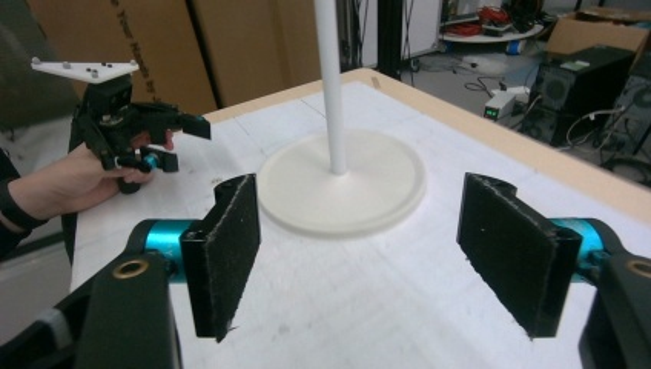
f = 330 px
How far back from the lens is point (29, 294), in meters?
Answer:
1.120
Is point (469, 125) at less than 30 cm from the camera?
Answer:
no
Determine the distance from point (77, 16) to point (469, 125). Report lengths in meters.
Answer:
1.717
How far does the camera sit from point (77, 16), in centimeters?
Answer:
144.2
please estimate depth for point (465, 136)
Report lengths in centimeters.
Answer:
47.5
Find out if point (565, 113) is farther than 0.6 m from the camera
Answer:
yes
